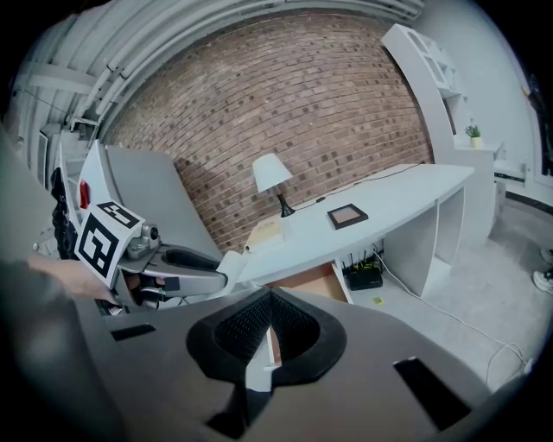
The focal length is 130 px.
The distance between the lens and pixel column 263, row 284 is 0.458 m.
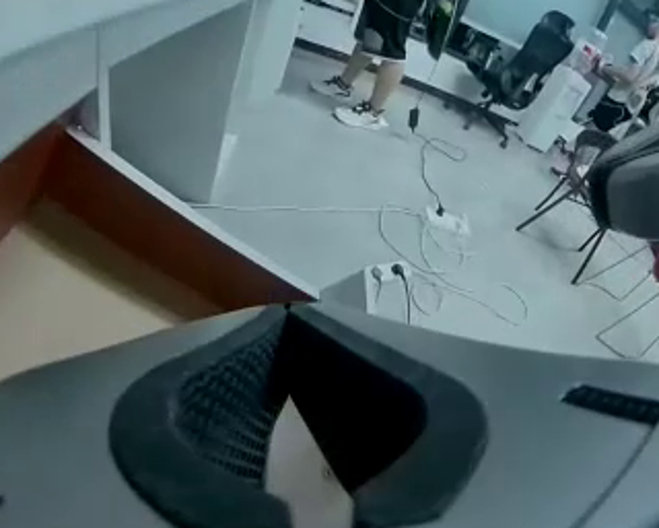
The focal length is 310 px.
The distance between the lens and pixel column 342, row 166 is 1.367 m.
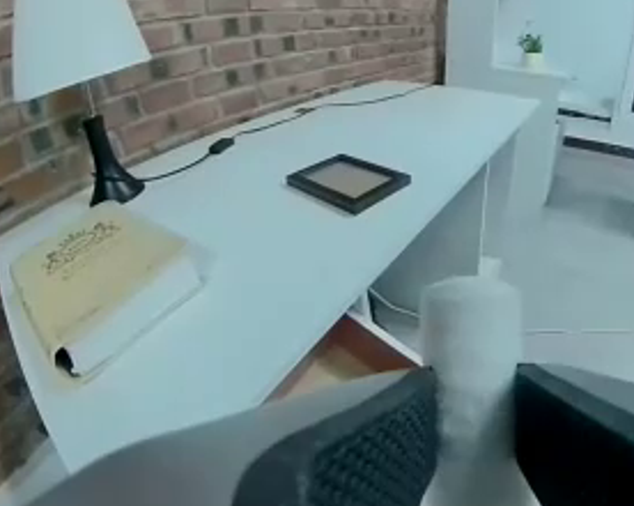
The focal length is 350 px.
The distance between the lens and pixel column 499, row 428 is 0.102 m.
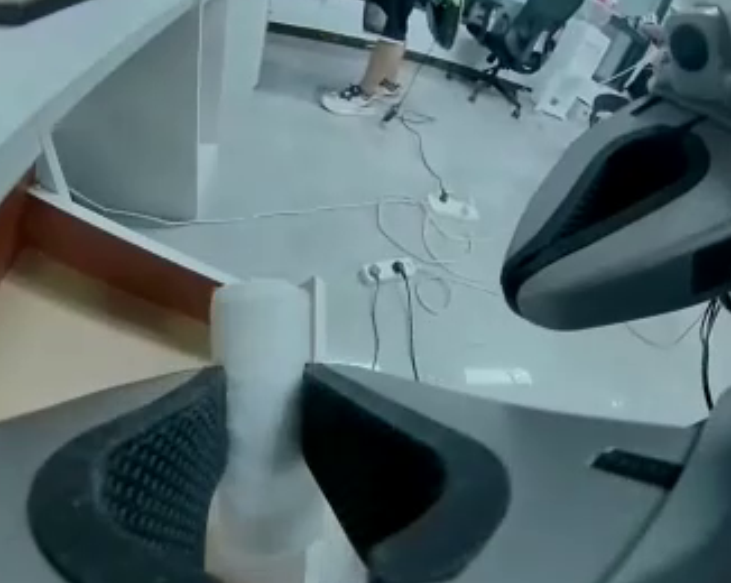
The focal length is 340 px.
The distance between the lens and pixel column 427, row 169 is 1.555 m.
